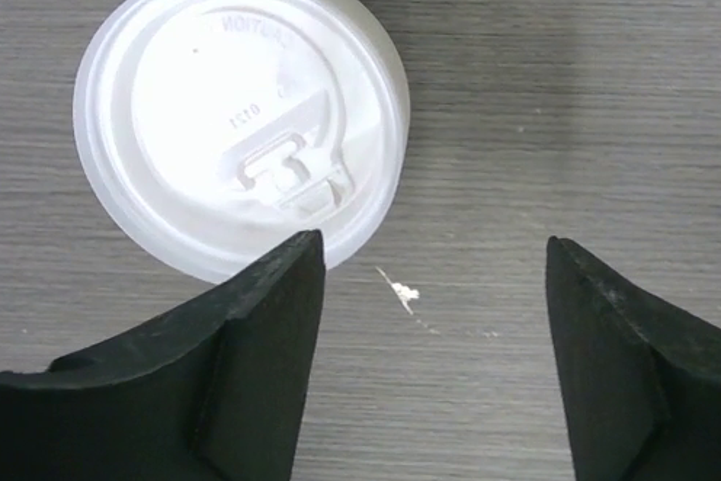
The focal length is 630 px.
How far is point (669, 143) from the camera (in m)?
0.225
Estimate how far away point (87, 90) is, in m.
0.173
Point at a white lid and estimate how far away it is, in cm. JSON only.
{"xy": [244, 90], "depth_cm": 17.7}
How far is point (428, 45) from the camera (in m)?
0.221
